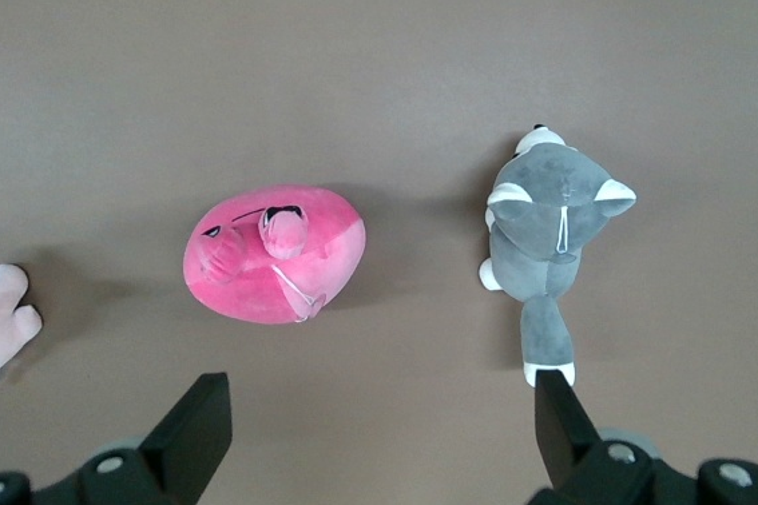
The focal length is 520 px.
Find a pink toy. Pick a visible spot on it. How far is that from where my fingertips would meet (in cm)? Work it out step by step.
Where the fingertips would meet: at (383, 380), depth ≈ 16.4 cm
Pink toy: at (276, 254), depth ≈ 44.6 cm
Ahead = object depth - fingertip depth = 44.6 - 16.4 = 28.2 cm
Right of the fingertips ≈ -11.1 cm
Down from the fingertips ≈ -0.6 cm
Total distance = √(ahead² + right² + down²) = √(28.2² + (-11.1)² + (-0.6)²) = 30.3 cm
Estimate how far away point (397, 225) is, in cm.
63.3
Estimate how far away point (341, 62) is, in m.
0.615
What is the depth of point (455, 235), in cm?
63.6
